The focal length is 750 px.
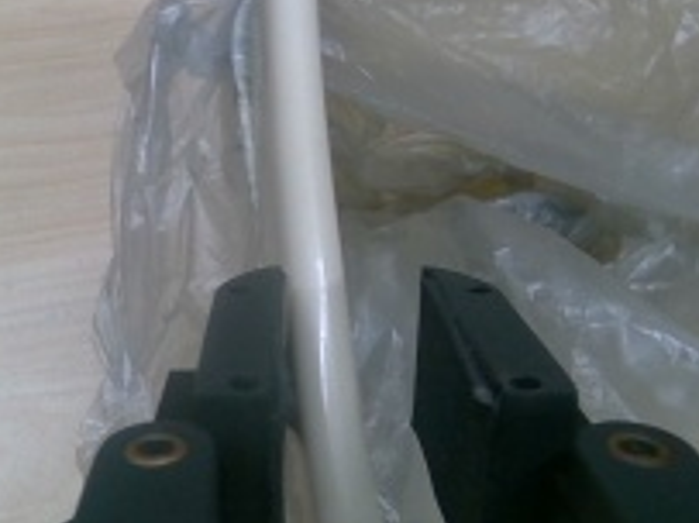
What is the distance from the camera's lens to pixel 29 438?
235 mm

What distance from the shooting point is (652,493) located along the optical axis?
6.6cm

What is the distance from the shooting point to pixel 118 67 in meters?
0.289

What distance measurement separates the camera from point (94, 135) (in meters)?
0.282

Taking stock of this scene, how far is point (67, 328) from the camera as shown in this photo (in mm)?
251

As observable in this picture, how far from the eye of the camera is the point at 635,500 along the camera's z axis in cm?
6.5

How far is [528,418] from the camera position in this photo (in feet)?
0.245

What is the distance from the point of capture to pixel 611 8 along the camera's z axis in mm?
188

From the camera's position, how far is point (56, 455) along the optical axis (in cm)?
23.5

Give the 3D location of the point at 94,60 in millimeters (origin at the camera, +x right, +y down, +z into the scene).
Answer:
(-103, -81, 295)

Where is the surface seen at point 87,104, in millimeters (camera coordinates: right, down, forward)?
(-103, -61, 286)

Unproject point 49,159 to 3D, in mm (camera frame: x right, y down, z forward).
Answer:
(-113, -38, 274)
